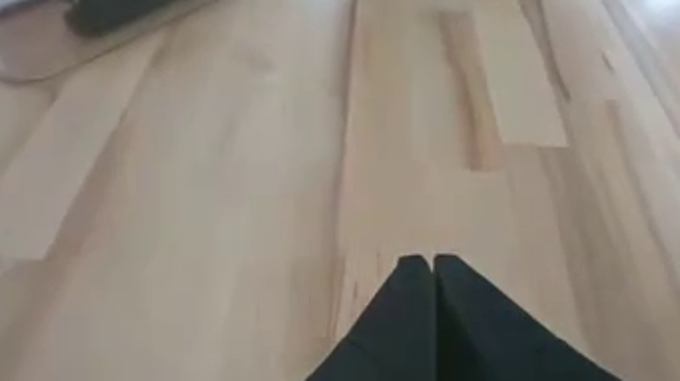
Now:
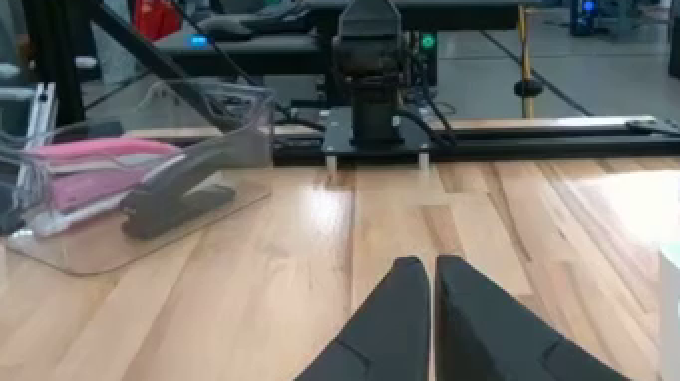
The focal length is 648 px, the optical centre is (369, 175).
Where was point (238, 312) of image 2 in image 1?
[207, 146]
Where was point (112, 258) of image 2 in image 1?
[53, 59]
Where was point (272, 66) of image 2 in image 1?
out of view
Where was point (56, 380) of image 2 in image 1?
out of view
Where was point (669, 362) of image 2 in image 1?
out of view
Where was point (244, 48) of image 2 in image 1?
out of view
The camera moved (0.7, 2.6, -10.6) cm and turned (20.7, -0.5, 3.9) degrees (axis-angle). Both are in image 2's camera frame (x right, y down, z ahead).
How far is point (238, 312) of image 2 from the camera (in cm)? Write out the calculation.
In image 1: (207, 146)
Lens distortion: small
With the camera's turn undone = (207, 146) rotated by (-20.7, 0.5, -3.9) degrees = (211, 399)
Shift in y = 399 - 312 = 87 px
Pixels from centre = 399 - 175 = 224 px
Depth = (focal length × move down - pixels from centre × move ahead) / shift = (648 × 2.6 - 224 × (-10.6)) / 87 = (1684.8 - (-2374.4)) / 87 = 4059.2 / 87 = 46.7 cm
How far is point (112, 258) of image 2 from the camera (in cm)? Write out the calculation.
In image 1: (53, 59)
Lens distortion: small
With the camera's turn undone = (53, 59) rotated by (-20.7, 0.5, -3.9) degrees = (59, 317)
Shift in y = 317 - 258 = 59 px
Pixels from centre = 317 - 175 = 142 px
Depth = (focal length × move down - pixels from centre × move ahead) / shift = (648 × 2.6 - 142 × (-10.6)) / 59 = (1684.8 - (-1505.2)) / 59 = 3190 / 59 = 54.1 cm
